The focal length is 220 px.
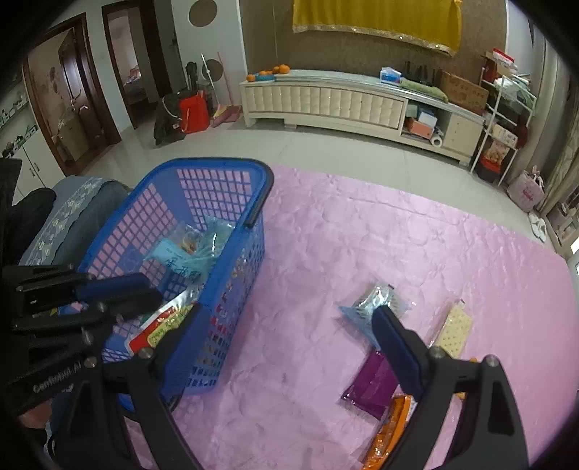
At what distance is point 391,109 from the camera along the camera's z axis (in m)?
1.10

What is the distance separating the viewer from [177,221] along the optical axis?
303 mm

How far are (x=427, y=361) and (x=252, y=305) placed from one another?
225 millimetres

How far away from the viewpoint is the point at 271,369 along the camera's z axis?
217 mm

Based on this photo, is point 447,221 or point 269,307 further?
point 447,221

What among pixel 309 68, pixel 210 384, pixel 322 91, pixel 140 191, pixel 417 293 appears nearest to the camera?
pixel 210 384

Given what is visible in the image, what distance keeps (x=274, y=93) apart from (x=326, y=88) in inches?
14.24

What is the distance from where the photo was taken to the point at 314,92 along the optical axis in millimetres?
1178

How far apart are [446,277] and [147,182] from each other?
439 mm

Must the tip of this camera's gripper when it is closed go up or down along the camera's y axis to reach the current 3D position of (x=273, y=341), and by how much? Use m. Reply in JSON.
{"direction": "down", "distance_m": 0.073}

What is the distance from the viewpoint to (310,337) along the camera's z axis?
0.24m

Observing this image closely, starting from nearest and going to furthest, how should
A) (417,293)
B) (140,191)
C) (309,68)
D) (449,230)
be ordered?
1. (140,191)
2. (417,293)
3. (449,230)
4. (309,68)

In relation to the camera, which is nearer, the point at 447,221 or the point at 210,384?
the point at 210,384

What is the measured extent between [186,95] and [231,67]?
454mm

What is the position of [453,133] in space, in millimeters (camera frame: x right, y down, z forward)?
(1090, -750, 1039)

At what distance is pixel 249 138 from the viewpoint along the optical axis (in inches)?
55.82

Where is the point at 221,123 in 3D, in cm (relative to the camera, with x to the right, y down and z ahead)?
(-59.9, -105.4, 164.8)

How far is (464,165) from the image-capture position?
1.19m

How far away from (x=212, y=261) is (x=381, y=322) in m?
0.20

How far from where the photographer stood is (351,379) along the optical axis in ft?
0.67

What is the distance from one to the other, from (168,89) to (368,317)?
12.249 feet

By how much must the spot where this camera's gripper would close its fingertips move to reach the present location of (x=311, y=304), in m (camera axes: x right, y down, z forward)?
(0.024, 0.036, 0.133)

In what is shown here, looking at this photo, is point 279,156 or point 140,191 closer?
point 140,191

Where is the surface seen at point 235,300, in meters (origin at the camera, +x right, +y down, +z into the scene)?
(-0.054, 0.054, 0.208)

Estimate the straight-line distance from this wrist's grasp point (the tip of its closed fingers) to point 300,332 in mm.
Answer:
130

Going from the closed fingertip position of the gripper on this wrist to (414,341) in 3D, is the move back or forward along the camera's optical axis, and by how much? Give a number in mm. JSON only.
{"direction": "back", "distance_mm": 53}

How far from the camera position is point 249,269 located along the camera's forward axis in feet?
0.77
